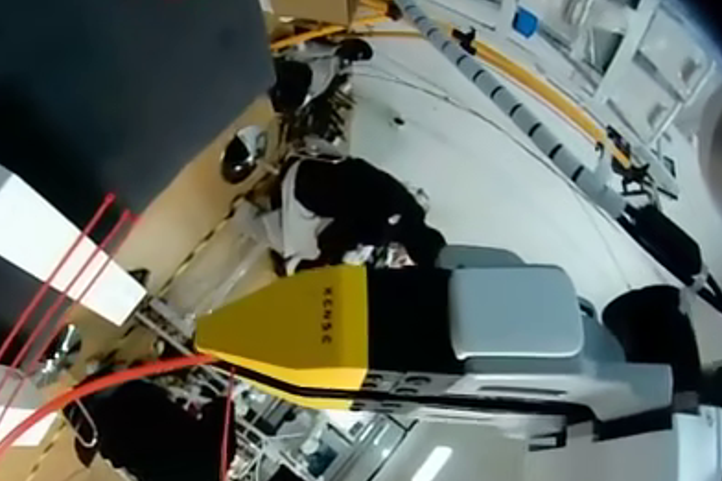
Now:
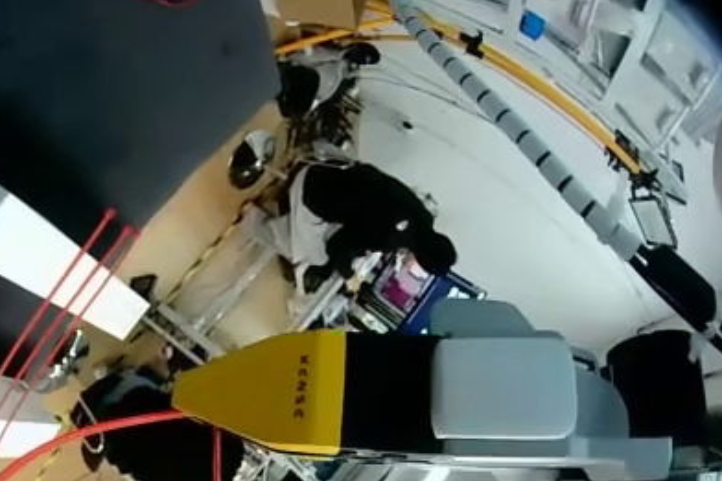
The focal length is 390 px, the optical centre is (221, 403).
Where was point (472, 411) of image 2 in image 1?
[489, 331]
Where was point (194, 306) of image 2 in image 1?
[186, 301]
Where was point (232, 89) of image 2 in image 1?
[229, 80]
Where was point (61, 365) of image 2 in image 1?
[53, 360]
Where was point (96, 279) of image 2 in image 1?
[95, 263]
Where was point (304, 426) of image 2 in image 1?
[333, 351]
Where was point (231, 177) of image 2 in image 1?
[223, 172]
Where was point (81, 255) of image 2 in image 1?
[81, 238]
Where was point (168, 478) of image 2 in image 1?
[164, 467]
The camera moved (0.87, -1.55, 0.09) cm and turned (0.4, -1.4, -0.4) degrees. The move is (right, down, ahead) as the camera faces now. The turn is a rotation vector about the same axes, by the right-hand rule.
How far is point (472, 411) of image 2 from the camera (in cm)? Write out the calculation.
In image 1: (489, 331)
Lens distortion: too large to triangulate
Depth ≈ 6.3 cm
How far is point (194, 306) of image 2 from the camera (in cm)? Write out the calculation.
In image 1: (186, 301)
Lens distortion: small
Corrected for the turn = (186, 301) rotated by (-0.4, 1.4, 0.4) degrees = (196, 304)
Disparity in x = 196 - 194 = 2 px, too small to triangulate
Depth ≈ 249.8 cm
